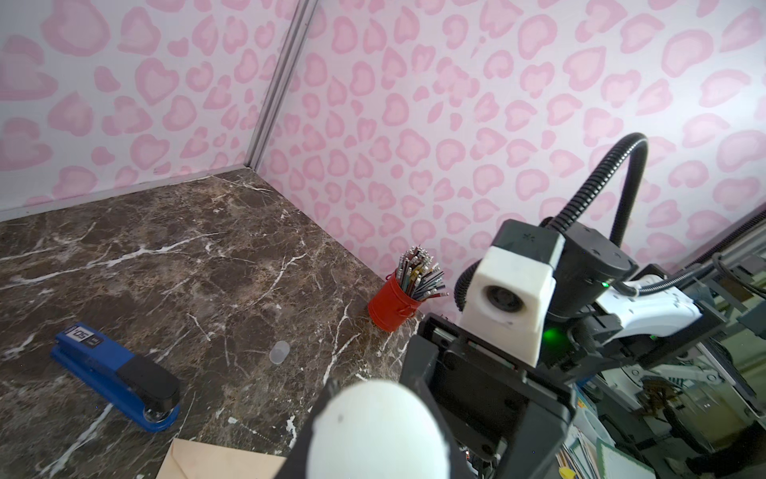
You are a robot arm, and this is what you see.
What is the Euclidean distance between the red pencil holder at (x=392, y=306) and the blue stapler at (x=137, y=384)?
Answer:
Roughly 42.6 centimetres in a straight line.
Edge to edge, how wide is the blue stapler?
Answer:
Close to 5.7 centimetres.
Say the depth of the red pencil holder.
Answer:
Around 59.4 centimetres.
